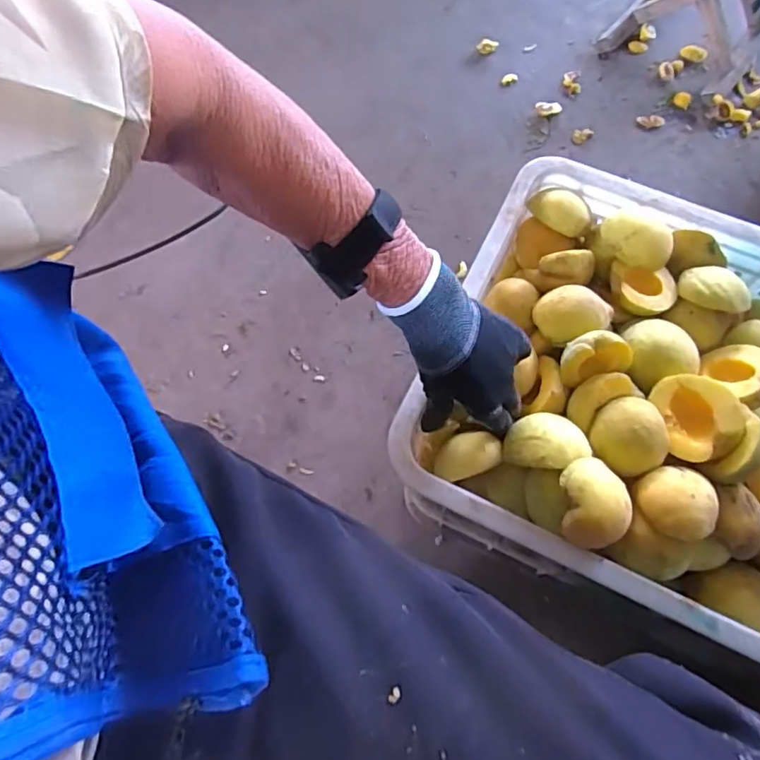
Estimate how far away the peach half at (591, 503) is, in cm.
40.4
